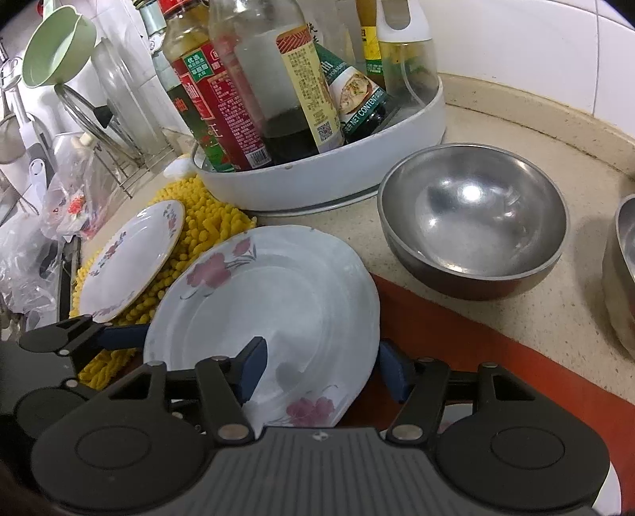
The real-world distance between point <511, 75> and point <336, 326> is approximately 34 centimeters.
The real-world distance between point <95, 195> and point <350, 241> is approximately 49 centimeters.
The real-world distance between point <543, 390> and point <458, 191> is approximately 14 centimeters.
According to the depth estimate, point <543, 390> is 11 centimeters from the camera.
